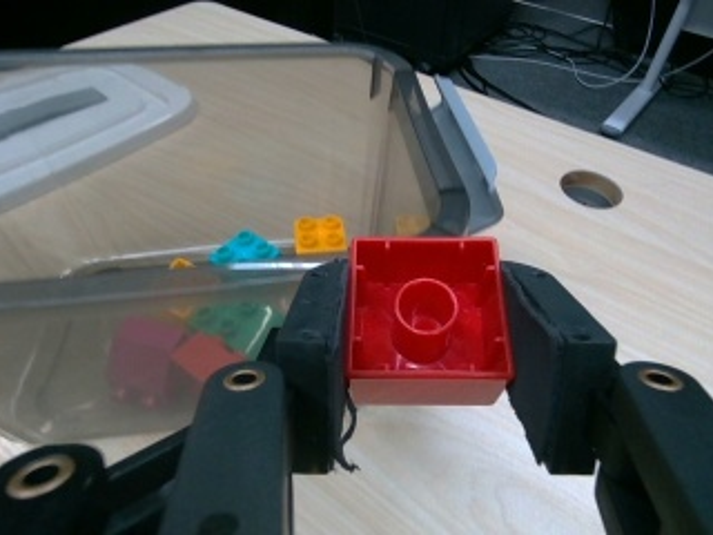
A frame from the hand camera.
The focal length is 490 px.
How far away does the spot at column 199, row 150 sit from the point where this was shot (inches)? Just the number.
11.3
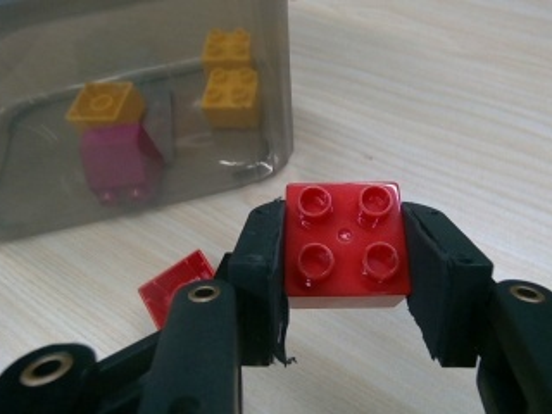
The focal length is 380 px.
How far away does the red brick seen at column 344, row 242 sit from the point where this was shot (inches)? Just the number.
3.9
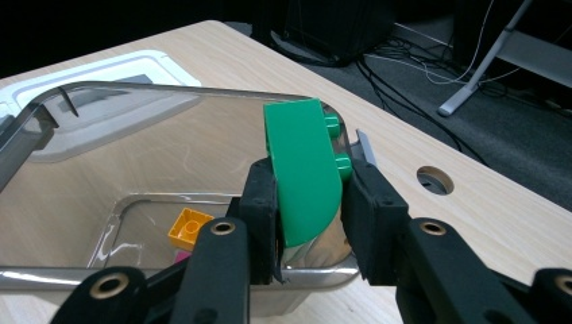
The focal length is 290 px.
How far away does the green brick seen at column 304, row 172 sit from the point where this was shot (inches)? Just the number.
3.5
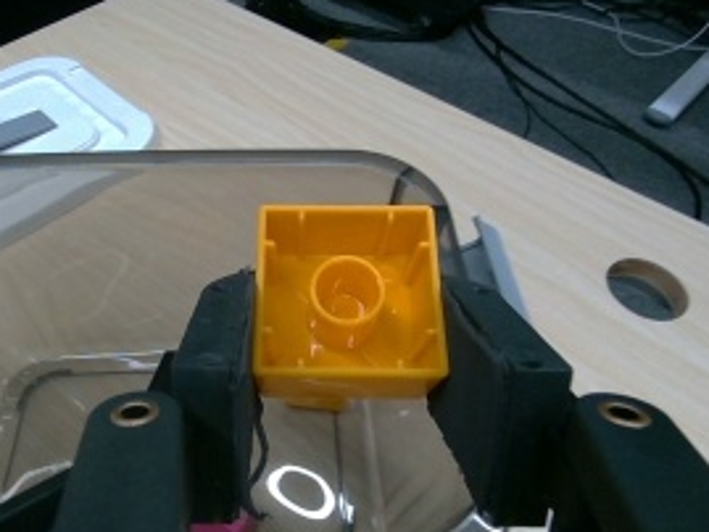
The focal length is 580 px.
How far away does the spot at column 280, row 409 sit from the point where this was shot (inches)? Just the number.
11.8
